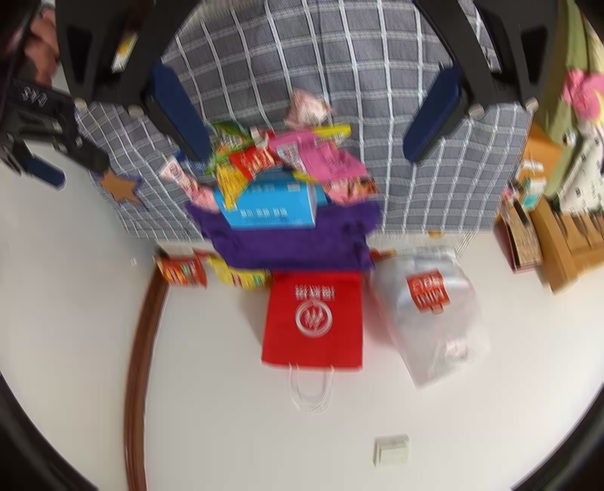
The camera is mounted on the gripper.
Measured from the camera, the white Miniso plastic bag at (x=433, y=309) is 16.8 inches away.
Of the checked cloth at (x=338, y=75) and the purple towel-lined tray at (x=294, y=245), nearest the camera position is the checked cloth.
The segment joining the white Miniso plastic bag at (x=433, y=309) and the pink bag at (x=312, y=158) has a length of 15.9 inches.
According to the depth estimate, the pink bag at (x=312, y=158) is 10.6 inches from the camera.
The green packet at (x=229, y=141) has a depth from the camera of 11.1 inches.
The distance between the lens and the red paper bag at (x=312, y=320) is 20.1 inches.
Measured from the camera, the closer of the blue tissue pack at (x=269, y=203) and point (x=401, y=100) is point (x=401, y=100).
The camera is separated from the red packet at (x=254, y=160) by 11.8 inches.
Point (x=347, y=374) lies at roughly 19.9 inches from the camera.
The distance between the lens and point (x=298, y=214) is 14.2 inches.
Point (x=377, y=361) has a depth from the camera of 20.1 inches.
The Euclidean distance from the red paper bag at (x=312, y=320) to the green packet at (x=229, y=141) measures 16.5 inches.
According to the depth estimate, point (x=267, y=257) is 23.3 inches from the camera.
